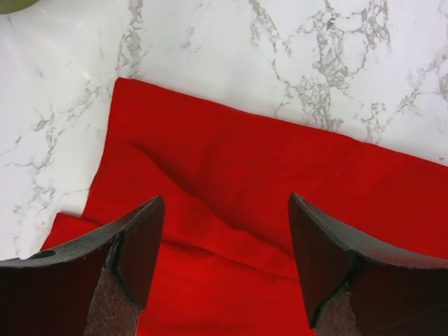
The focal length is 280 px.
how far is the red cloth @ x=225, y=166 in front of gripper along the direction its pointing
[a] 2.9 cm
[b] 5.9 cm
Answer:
[b] 5.9 cm
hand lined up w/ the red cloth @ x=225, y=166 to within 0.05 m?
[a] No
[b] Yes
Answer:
[b] Yes
